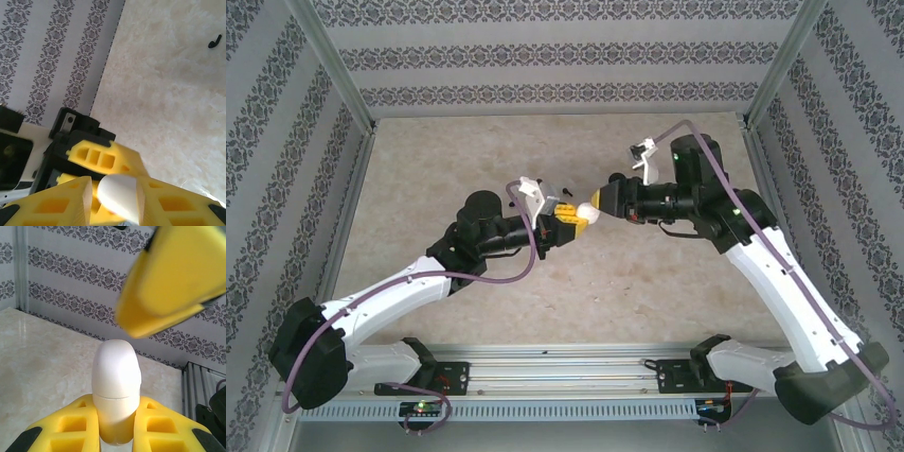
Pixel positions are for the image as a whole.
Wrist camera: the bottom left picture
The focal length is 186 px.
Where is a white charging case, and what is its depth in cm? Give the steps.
Pixel: (116, 372)
Edges: (92, 392), (139, 392)
Size in the image = 139 − 92 = 47 px
Actual size ≈ 1.9 cm
Depth = focal length × actual size ÷ size in the image = 186 × 1.9 ÷ 47 = 7.5 cm
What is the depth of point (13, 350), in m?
0.54
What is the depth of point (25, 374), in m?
0.47
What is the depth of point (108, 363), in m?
0.07
